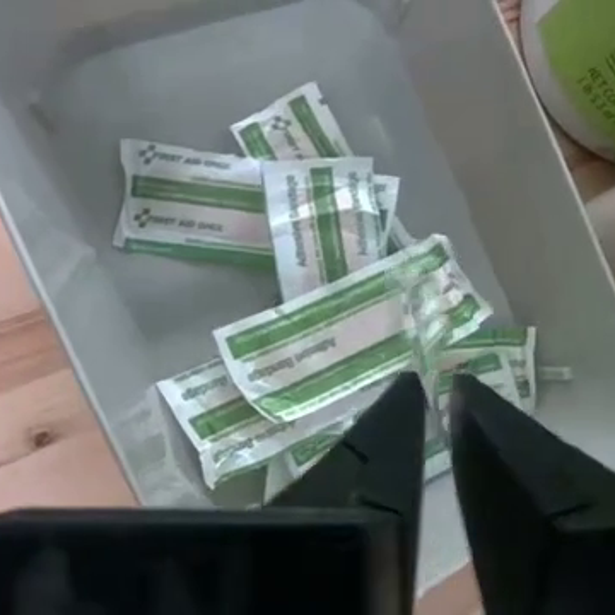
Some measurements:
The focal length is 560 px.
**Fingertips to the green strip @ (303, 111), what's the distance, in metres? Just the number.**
0.124

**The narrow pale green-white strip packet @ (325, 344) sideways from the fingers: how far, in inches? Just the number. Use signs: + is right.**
-1.2

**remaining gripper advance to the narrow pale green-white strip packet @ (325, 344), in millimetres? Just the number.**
59

